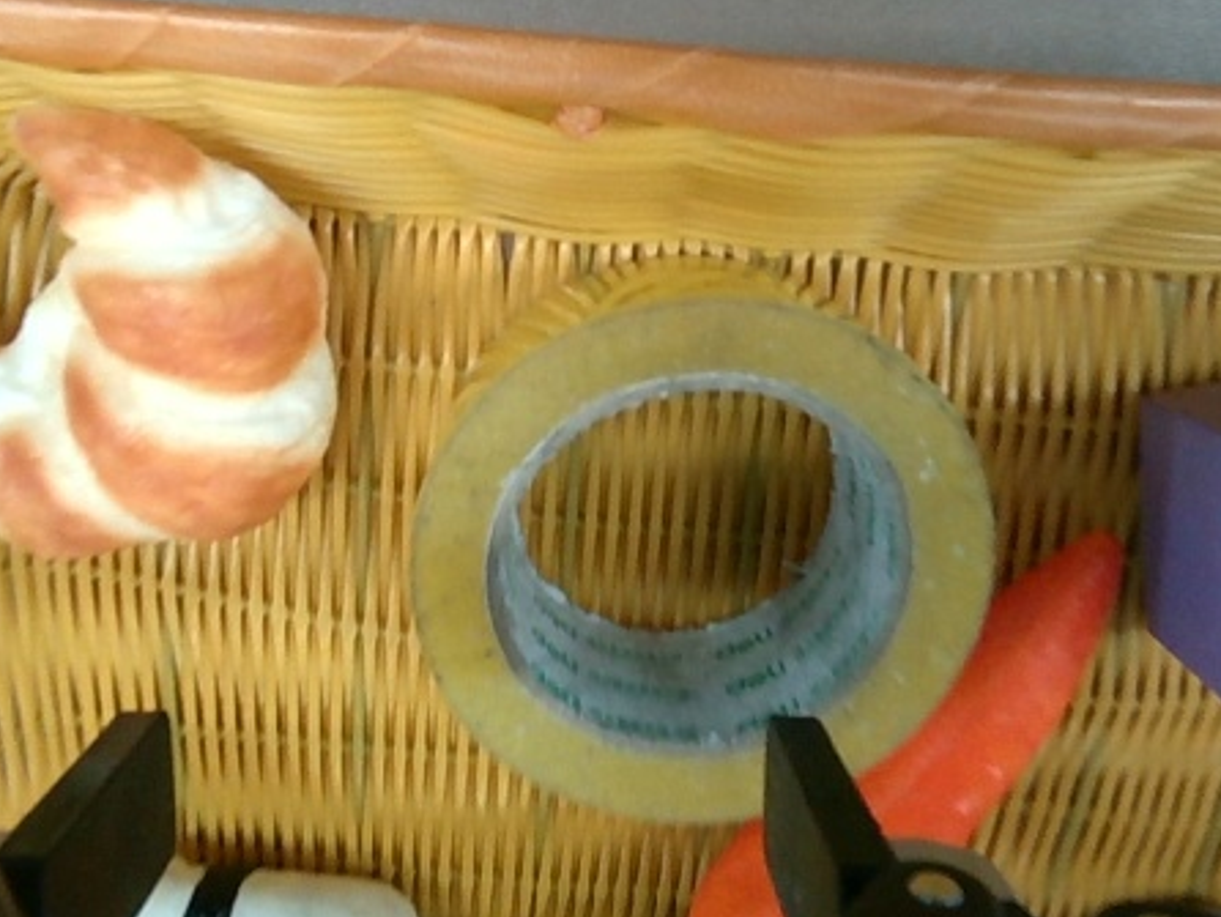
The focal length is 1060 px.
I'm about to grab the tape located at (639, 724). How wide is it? 11.1 cm
